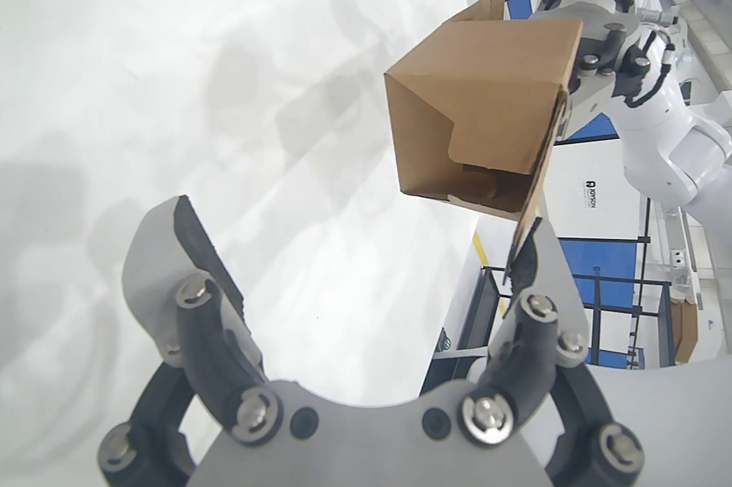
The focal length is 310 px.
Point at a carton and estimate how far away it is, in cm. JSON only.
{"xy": [491, 104], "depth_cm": 12.8}
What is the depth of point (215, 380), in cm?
6.3
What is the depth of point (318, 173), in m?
0.261
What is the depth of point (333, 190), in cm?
27.7
